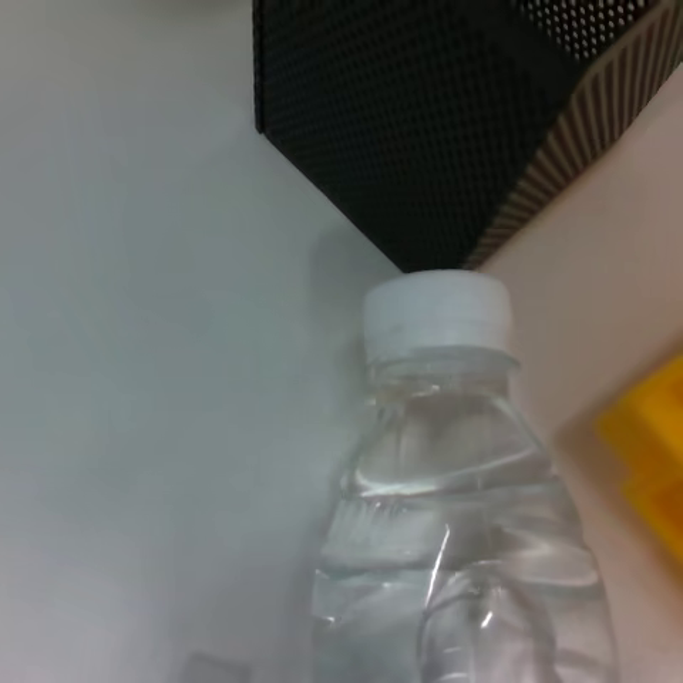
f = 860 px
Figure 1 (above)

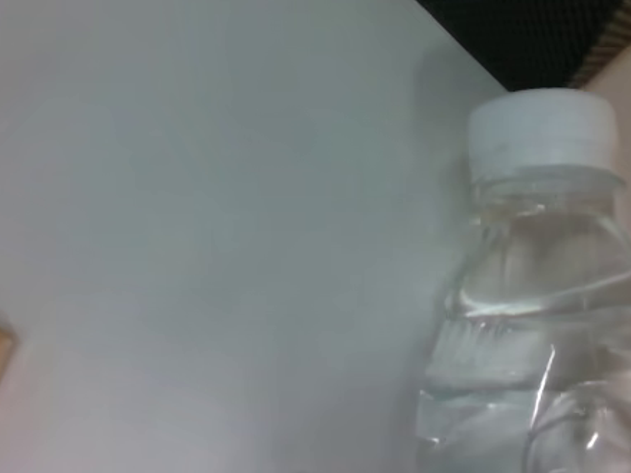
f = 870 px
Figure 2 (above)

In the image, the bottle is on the right.
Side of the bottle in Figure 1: right.
